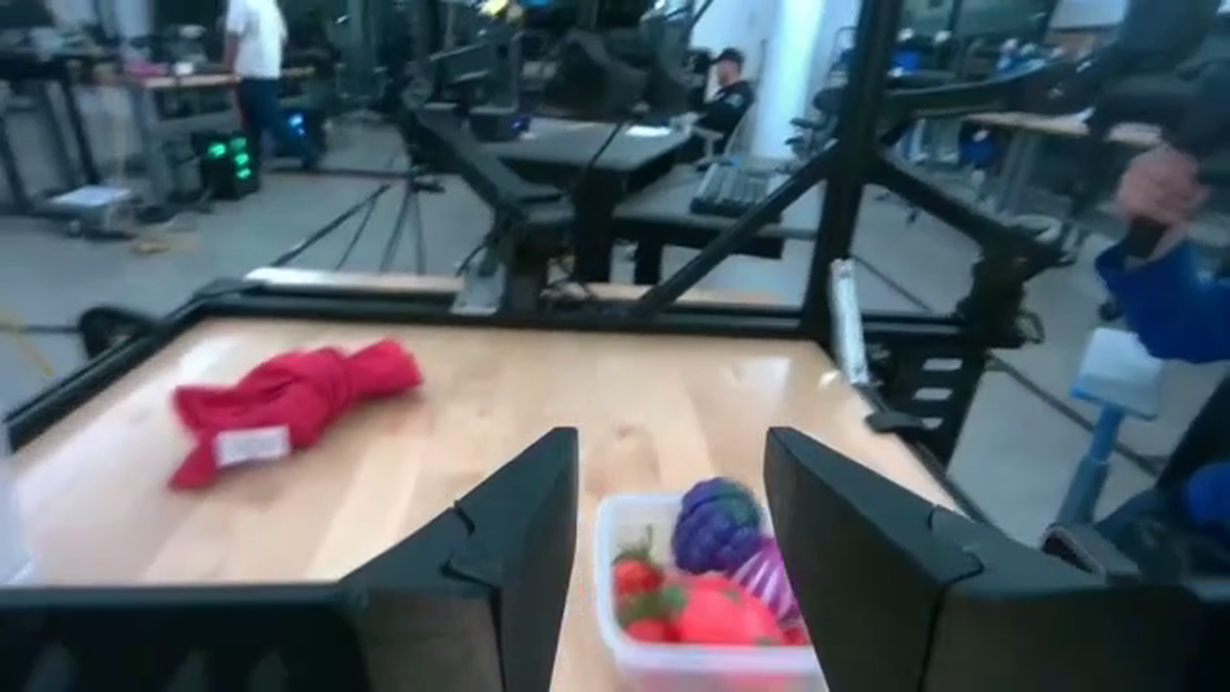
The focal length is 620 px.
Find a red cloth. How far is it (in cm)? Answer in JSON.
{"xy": [304, 385], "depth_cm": 50.4}
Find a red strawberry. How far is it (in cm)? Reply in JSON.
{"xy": [719, 616], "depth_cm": 31.5}
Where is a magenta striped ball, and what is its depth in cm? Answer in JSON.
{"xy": [762, 573], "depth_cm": 35.2}
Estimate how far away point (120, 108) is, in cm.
372.6
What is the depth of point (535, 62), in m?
0.510
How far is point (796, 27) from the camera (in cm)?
385.5
